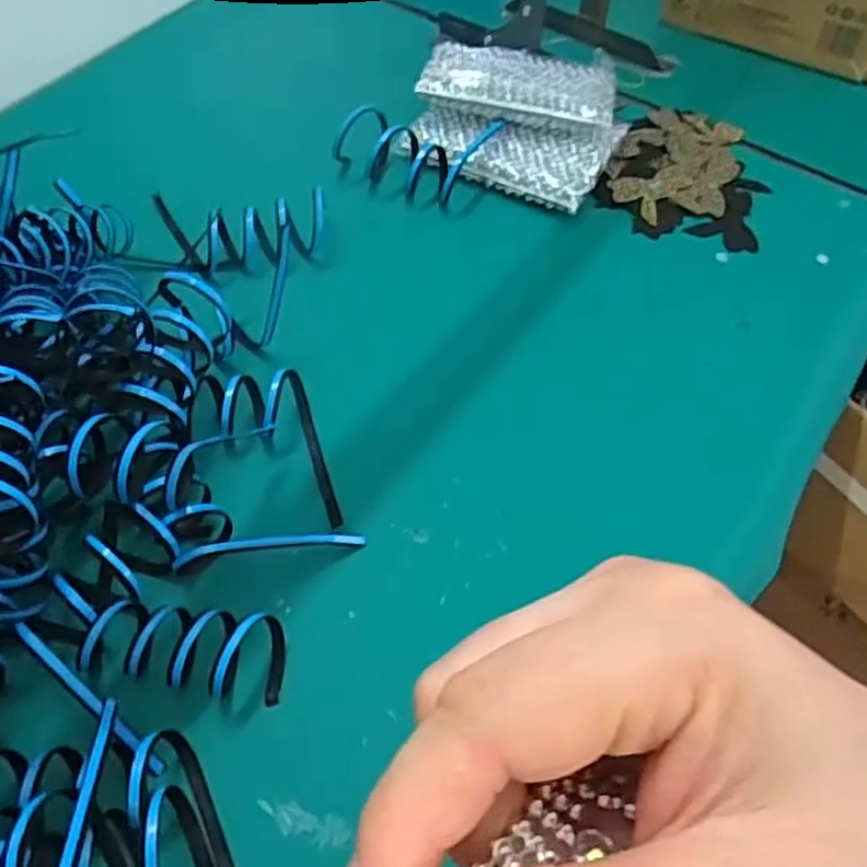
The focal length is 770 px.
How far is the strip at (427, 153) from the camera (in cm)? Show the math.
Opposite edges: (346, 116), (497, 133)
Actual span ≈ 16.3 cm
Apparent span = sqrt((497 - 346)^2 + (133 - 116)^2) = 152 px
Depth = focal length * actual span / apparent span = 770 * 16.3 / 152 = 82.6 cm
